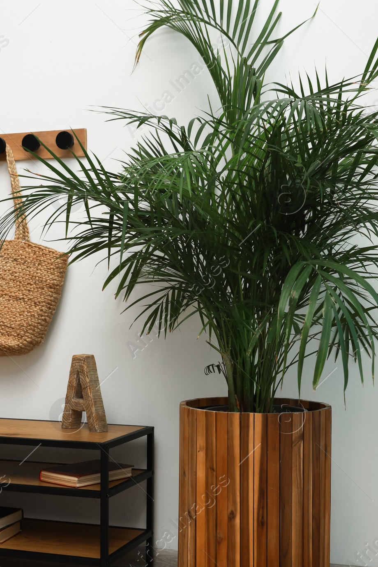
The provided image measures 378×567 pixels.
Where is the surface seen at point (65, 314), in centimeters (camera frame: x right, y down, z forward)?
(-44, 11, 260)

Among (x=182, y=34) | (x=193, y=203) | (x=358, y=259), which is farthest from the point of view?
(x=182, y=34)

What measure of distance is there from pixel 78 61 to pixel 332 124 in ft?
4.06

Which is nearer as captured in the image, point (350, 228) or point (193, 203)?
point (193, 203)

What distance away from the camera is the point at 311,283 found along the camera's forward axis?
1788 mm

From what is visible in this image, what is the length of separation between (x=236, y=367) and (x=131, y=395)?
0.73m

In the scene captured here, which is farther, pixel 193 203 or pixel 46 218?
pixel 46 218

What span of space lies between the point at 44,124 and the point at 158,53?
0.49 m

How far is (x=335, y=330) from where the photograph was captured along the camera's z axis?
218cm

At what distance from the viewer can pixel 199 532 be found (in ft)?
6.02

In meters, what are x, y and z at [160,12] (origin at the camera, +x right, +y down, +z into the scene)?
(-0.09, -0.88, 2.40)

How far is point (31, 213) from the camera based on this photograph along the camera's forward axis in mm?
2612

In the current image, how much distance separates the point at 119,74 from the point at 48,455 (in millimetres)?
1374

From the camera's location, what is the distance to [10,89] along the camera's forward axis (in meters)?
2.71

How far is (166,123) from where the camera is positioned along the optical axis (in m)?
2.49

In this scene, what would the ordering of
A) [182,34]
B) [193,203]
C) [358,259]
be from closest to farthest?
[193,203] < [358,259] < [182,34]

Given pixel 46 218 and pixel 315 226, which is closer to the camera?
pixel 315 226

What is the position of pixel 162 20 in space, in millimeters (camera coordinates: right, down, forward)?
(-82, -816, 2295)

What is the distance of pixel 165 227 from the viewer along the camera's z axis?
1.83 metres

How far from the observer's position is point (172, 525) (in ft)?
8.06

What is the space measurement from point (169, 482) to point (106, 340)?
531 mm

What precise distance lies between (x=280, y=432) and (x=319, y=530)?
0.30m

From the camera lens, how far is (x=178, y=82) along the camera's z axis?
2487mm
